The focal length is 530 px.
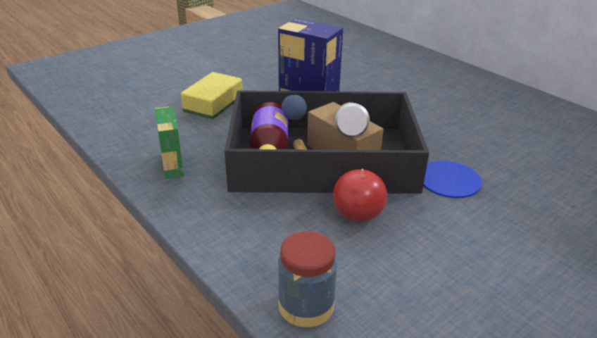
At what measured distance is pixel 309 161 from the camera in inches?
30.97

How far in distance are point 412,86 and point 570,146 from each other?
1.096 ft

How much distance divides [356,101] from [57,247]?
126.2 centimetres

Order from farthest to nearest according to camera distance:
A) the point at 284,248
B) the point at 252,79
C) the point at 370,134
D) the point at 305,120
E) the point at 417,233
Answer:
the point at 252,79 > the point at 305,120 > the point at 370,134 > the point at 417,233 > the point at 284,248

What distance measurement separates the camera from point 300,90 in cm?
98.6

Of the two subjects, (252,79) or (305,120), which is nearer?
(305,120)

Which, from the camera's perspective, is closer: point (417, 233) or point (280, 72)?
point (417, 233)

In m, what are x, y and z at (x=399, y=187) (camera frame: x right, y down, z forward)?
(0.155, 0.029, 0.814)

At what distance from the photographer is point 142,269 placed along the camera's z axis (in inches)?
65.82

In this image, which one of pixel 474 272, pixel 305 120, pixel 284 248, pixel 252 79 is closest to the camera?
pixel 284 248

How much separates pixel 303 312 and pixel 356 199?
7.56 inches

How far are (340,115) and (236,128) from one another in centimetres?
18.2

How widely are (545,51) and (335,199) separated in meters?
0.64

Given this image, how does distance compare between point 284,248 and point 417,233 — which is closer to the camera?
point 284,248

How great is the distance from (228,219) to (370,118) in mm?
349

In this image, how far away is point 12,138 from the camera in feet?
7.58

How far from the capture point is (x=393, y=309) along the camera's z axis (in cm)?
63.1

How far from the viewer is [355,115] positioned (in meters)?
0.81

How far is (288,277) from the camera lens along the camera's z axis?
1.861 ft

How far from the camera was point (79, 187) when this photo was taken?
202.2 centimetres

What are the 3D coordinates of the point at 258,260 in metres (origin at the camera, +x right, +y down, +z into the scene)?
(-0.052, 0.120, 0.696)

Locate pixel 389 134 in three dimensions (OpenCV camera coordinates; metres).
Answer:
(0.165, -0.062, 0.961)

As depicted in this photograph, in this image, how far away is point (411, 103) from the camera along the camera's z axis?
1.07 m
